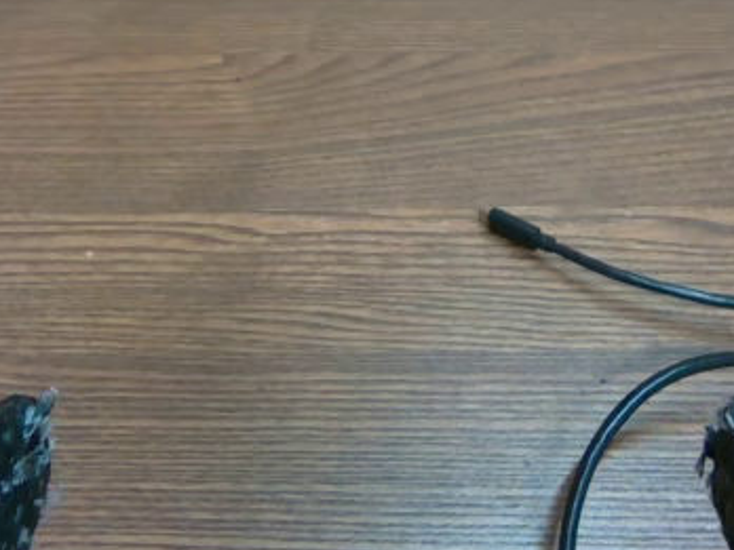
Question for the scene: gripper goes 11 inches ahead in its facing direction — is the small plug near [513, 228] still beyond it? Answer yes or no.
no
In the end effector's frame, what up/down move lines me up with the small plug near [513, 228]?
2.6 inches down
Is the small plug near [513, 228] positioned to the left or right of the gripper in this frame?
right
